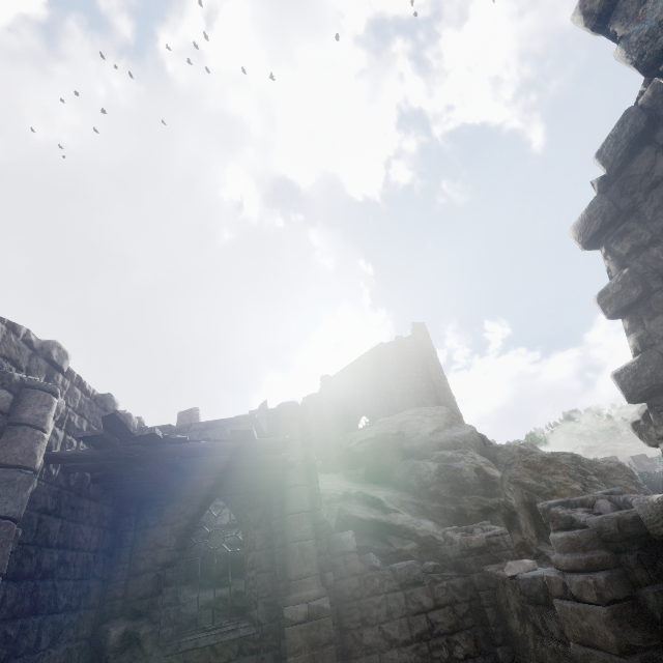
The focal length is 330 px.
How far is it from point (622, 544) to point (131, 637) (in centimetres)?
921

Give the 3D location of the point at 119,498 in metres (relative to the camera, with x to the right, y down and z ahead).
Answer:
(-5.35, 4.23, 8.38)

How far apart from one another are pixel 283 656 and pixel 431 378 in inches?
893

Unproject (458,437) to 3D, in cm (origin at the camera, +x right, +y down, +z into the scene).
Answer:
(658, 551, 1719)

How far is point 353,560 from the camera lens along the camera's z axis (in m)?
8.34

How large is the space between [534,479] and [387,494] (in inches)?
294

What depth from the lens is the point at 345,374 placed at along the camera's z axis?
2666 centimetres

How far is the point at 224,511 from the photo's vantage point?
12.1 metres

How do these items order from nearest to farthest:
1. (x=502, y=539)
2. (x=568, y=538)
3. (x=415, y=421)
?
(x=568, y=538)
(x=502, y=539)
(x=415, y=421)

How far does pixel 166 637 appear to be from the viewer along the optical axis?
7297 mm

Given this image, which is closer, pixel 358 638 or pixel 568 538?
pixel 568 538

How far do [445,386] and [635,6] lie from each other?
26177mm

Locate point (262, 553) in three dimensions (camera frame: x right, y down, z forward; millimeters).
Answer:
(-1721, 5551, 8281)

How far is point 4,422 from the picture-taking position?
484 cm

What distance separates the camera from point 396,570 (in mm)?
8273

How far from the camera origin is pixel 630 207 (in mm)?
4113

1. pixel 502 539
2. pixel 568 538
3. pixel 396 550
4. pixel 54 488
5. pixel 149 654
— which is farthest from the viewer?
pixel 396 550

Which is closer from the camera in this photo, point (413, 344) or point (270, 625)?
point (270, 625)

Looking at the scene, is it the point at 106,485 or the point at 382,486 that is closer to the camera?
the point at 106,485

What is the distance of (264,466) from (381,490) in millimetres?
8379

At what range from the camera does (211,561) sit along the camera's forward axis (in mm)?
10148

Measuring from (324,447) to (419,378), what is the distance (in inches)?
392

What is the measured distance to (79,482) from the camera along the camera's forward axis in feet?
22.6
